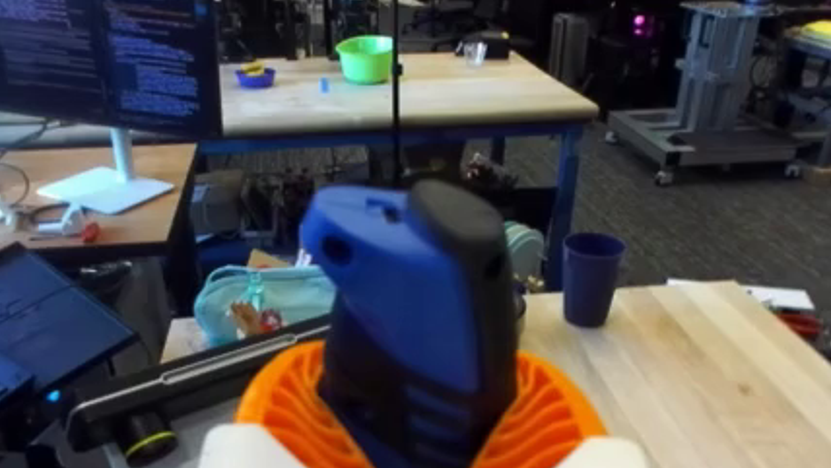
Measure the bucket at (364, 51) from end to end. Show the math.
Actual span ≈ 17.5 cm
Endpoints: (340, 60), (391, 60)
Apparent span = 391 - 340 = 51 px
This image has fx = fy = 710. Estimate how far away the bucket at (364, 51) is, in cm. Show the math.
Depth = focal length · actual span / apparent span = 710 · 17.5 / 51 = 243.6 cm
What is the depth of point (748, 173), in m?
4.035
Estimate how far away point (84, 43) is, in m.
1.417
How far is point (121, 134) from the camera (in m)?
1.607
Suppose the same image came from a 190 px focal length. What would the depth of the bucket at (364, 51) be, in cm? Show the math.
Depth = focal length · actual span / apparent span = 190 · 17.5 / 51 = 65.2 cm
